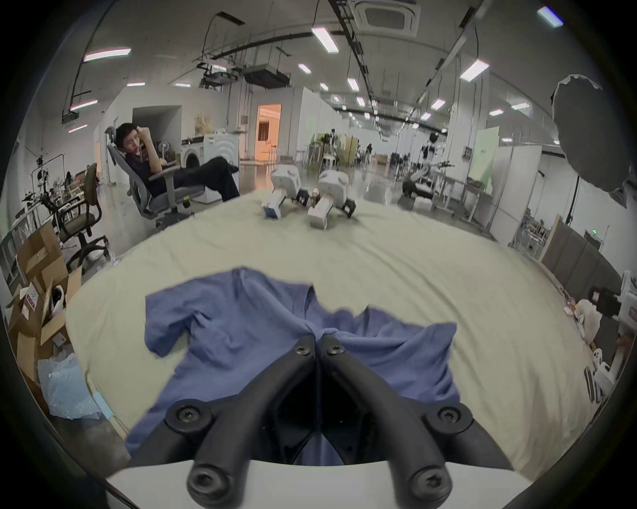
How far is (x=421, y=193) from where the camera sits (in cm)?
335.9

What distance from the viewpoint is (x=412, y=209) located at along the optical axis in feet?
9.733

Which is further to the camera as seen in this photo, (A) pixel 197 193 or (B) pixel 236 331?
(A) pixel 197 193

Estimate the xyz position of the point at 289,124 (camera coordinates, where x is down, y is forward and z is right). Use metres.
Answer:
(-4.711, 5.658, -1.061)

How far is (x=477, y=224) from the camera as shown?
2886 millimetres

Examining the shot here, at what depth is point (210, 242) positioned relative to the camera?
1.525 feet

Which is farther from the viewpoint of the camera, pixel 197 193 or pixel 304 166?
pixel 304 166

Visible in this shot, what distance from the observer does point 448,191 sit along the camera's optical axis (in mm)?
3314

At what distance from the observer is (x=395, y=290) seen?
0.380m

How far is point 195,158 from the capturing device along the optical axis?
1.718m

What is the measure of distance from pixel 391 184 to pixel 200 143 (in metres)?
4.624

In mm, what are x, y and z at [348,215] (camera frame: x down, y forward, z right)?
(-153, 722, 116)

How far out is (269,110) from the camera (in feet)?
18.160

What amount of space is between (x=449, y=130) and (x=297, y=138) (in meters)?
5.070

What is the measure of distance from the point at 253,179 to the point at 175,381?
419.7cm

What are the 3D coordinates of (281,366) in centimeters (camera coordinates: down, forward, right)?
(5.0, 7.3, -1.6)

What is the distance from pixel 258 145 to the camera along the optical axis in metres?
6.266

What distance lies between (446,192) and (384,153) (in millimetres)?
3575

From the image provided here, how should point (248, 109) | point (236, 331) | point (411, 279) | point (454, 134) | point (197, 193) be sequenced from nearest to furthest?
point (236, 331) → point (411, 279) → point (197, 193) → point (454, 134) → point (248, 109)

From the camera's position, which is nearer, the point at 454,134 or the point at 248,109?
the point at 454,134

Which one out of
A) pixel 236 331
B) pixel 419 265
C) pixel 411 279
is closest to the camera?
pixel 236 331

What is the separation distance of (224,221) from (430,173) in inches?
171.75

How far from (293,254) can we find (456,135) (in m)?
6.306
